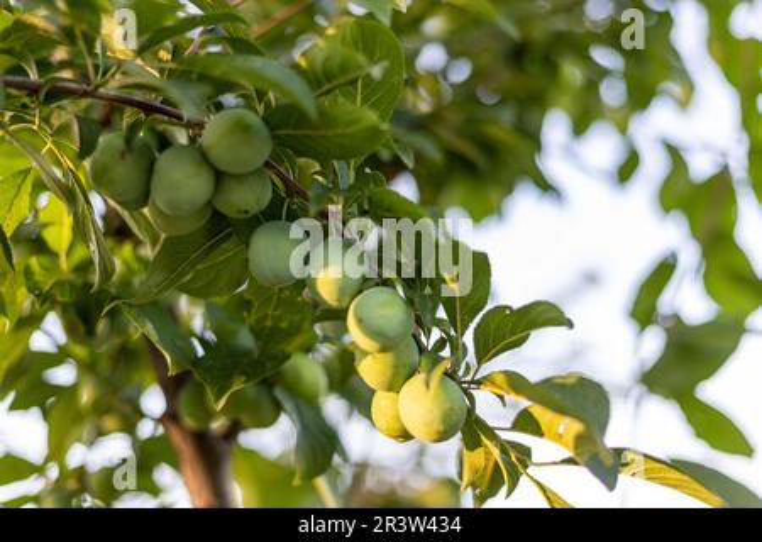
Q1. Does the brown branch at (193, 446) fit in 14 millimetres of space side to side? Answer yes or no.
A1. no

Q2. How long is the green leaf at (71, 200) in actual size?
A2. about 77 millimetres

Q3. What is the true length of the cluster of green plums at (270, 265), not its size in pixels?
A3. about 187 millimetres

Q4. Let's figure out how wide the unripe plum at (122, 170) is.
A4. about 33 millimetres

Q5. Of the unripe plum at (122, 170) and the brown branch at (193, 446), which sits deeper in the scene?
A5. the brown branch

